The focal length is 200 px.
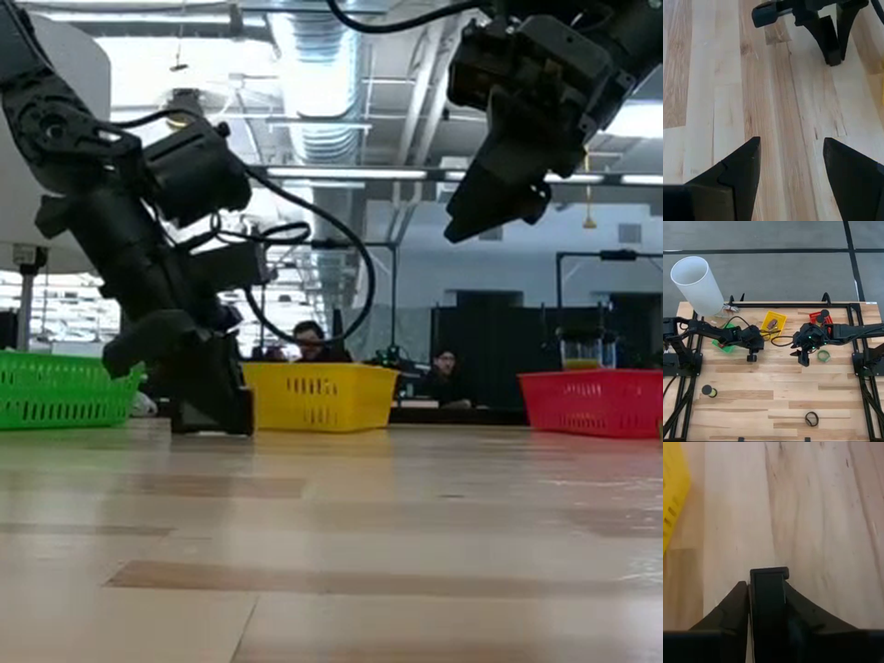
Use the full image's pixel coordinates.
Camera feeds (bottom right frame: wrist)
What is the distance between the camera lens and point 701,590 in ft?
0.383

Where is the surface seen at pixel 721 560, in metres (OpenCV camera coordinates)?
(-0.033, 0.005, 0.122)

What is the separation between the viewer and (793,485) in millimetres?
134

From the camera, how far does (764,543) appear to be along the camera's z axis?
124 mm

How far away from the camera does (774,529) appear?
126 mm

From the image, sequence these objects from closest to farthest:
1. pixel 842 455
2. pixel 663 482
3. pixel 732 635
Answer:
pixel 732 635 < pixel 663 482 < pixel 842 455

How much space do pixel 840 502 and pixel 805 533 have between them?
29mm

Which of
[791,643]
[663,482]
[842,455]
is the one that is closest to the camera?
[791,643]

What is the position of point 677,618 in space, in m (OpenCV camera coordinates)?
(-0.058, 0.040, 0.112)

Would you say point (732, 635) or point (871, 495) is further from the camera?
point (871, 495)

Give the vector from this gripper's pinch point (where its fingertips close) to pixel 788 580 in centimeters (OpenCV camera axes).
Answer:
(1.5, -0.4, 0.8)

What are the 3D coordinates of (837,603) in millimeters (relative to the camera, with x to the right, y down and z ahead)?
(34, 28, 114)

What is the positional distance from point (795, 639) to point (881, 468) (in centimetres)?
12.1

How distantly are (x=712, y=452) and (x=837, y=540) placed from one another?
10.9 cm

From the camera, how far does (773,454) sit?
0.464 feet

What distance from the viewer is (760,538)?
0.410 ft

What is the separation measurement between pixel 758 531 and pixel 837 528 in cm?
4.7

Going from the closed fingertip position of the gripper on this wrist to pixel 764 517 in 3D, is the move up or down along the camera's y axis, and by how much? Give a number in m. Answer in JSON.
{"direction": "up", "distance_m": 0.043}

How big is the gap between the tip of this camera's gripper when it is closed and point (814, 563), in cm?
3.5

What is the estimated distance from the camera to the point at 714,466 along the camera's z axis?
140 mm

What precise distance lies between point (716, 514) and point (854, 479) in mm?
91

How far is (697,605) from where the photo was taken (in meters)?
0.114

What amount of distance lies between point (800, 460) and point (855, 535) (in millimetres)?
62

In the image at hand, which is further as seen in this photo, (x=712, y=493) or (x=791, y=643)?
(x=712, y=493)

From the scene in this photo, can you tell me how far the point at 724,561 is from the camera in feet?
0.399

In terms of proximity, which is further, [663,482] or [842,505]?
[842,505]

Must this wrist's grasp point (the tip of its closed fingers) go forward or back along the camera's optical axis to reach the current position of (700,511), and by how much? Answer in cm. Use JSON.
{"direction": "forward", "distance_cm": 2.1}
